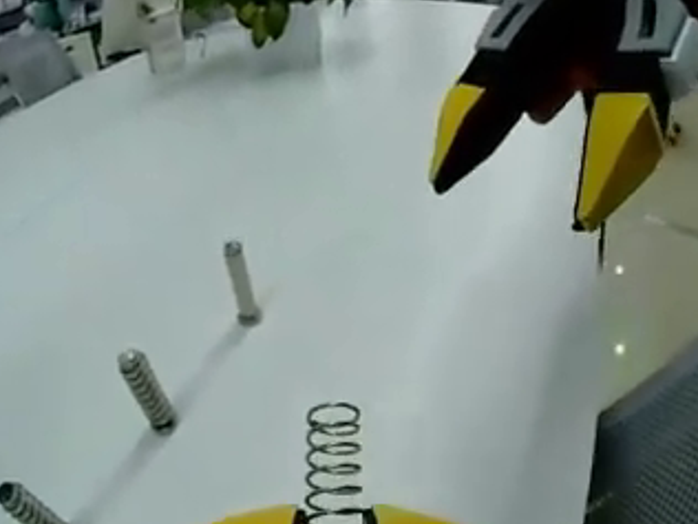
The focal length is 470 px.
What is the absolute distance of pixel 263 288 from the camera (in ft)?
1.08

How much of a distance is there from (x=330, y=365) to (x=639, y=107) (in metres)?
0.21

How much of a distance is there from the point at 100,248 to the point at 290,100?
1.254 ft

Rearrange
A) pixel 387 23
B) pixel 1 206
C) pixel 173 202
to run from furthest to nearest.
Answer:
pixel 387 23, pixel 1 206, pixel 173 202

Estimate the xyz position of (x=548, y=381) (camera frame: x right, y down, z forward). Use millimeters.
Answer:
(117, 68, 250)

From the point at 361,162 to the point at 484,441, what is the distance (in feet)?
1.07

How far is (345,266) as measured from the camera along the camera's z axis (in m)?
0.34

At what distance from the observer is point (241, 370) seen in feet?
0.89

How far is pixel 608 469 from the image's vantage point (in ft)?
0.68

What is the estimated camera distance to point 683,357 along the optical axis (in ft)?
0.62

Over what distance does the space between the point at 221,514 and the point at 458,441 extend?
0.411 feet

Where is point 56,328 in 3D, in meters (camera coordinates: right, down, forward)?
(-0.224, 0.047, 0.305)

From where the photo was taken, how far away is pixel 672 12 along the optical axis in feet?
0.40

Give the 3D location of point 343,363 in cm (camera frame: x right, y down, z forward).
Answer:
(-0.3, 6.0, 27.1)

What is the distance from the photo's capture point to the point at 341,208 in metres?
0.41

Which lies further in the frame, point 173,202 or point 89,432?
point 173,202

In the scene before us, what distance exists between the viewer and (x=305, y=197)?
425 millimetres

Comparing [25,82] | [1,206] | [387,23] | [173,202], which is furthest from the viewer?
[25,82]

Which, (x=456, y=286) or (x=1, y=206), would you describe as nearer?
(x=456, y=286)

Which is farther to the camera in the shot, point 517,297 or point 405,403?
point 517,297

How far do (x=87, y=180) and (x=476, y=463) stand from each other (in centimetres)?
52.8

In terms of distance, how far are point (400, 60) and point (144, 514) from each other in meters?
0.83

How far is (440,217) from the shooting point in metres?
0.39
